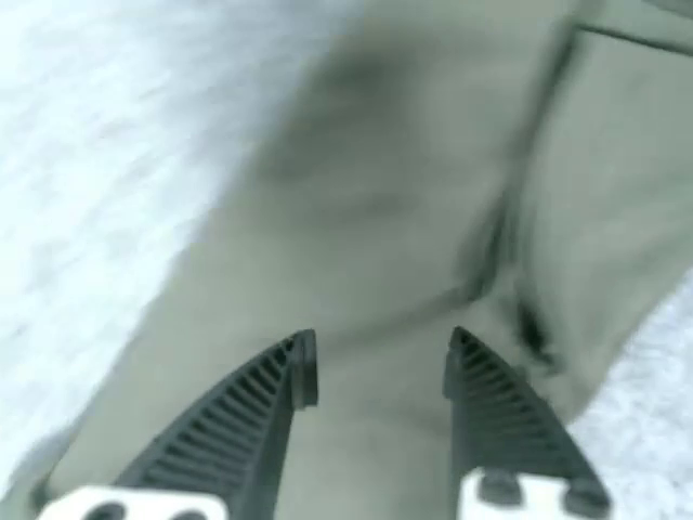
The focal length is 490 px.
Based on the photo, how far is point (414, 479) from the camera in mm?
204

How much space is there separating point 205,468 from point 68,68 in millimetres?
160

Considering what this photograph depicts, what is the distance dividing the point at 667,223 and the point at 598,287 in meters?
0.032

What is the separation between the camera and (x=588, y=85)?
16.7 cm

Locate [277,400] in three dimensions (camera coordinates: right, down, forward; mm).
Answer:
(-14, 30, 104)

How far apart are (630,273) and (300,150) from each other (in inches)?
5.08

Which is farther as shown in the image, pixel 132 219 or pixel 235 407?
pixel 132 219

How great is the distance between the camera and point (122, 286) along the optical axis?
0.639 ft

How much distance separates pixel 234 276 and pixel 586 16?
6.04 inches

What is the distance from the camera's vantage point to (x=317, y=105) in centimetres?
17.4

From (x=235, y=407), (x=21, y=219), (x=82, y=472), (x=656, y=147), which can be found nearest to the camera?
(x=235, y=407)

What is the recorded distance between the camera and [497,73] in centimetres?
16.8

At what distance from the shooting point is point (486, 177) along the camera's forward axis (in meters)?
0.176

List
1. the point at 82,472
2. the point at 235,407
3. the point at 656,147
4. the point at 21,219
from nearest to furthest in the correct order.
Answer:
the point at 235,407 < the point at 656,147 < the point at 21,219 < the point at 82,472

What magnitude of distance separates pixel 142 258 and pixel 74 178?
39 mm

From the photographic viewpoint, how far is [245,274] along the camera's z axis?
0.624ft

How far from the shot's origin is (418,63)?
169mm

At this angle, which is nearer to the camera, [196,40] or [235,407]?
[235,407]

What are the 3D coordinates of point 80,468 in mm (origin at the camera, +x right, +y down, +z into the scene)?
(-115, 90, 214)

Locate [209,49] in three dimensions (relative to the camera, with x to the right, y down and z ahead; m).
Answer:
(-0.048, -0.074, 0.172)

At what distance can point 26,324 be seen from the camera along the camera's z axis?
0.660 ft

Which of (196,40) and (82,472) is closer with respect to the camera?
(196,40)

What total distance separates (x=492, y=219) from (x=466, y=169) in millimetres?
21
